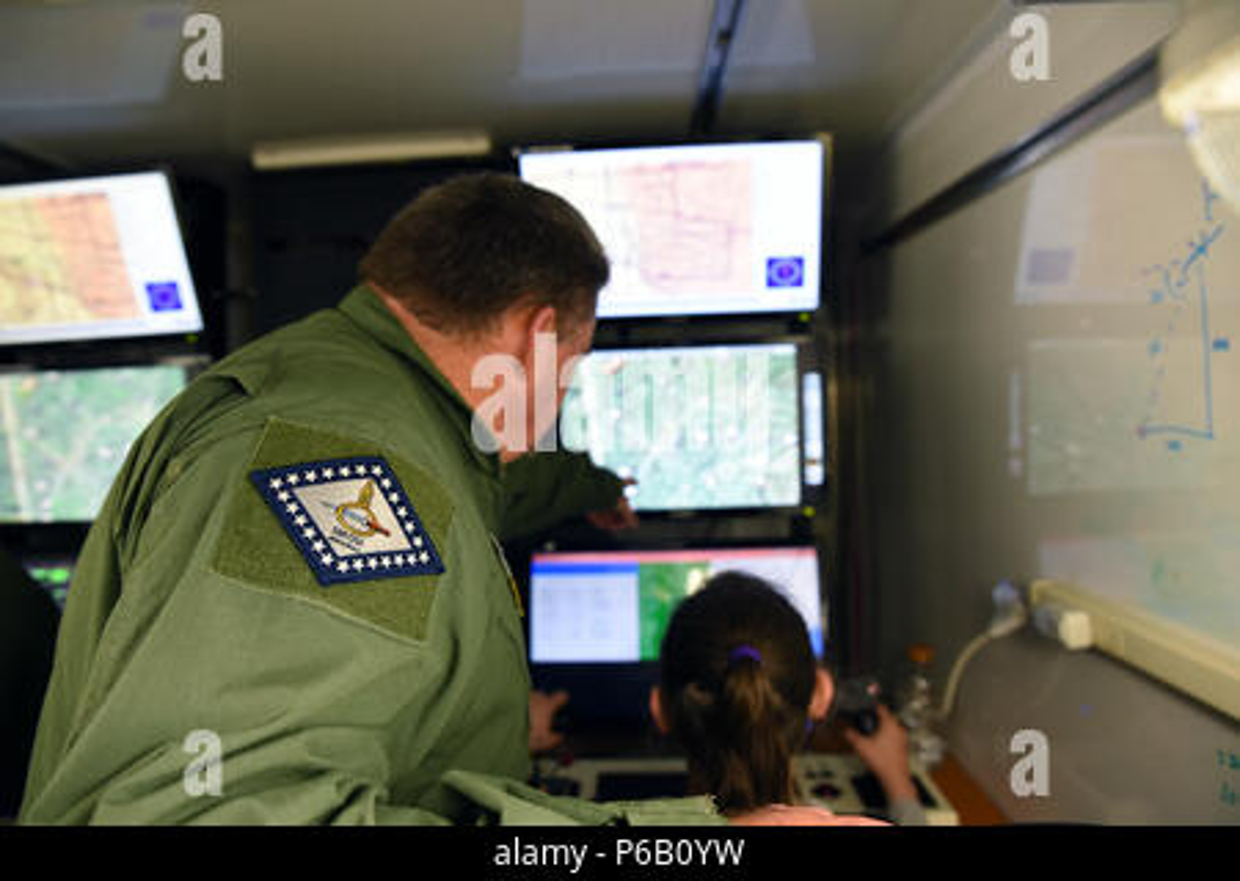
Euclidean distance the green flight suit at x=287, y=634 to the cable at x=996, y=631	1.0 m
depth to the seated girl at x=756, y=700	0.9 m
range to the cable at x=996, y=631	1.2 m
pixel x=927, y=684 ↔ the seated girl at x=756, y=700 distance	0.7 m
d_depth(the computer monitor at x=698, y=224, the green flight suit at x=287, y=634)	0.7 m
